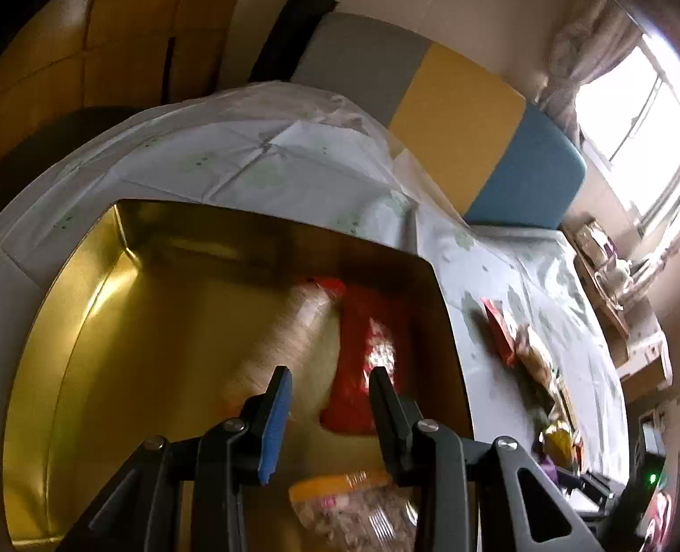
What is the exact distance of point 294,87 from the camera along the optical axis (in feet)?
2.325

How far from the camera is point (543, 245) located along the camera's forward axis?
31.76 inches

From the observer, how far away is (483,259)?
15.18 inches

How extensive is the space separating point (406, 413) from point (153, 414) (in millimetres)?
150

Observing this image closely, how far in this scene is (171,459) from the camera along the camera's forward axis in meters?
0.054

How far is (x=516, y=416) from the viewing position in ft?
0.740

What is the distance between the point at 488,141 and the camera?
28.78 inches

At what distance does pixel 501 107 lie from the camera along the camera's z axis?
2.155 ft

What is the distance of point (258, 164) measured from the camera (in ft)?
1.069

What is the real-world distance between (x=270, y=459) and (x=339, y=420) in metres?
0.106

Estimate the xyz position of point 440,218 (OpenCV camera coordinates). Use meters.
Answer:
(0.158, -0.092, 0.403)

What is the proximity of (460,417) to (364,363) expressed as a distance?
0.076 meters

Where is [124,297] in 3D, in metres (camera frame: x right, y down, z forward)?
(-0.166, 0.012, 0.162)

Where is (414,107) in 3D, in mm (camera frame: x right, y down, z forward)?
(242, -548, 737)

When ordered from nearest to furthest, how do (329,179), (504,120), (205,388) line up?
(205,388) → (329,179) → (504,120)

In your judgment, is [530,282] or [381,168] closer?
[530,282]

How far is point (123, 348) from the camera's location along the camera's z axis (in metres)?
0.140

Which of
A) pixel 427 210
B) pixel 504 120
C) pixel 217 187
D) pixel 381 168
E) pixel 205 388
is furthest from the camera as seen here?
pixel 504 120

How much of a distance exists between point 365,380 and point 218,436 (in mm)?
123

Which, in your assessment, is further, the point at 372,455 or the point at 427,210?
the point at 427,210

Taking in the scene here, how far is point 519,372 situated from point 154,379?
373 mm

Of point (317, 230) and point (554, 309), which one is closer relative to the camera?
point (317, 230)

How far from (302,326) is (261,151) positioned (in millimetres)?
285
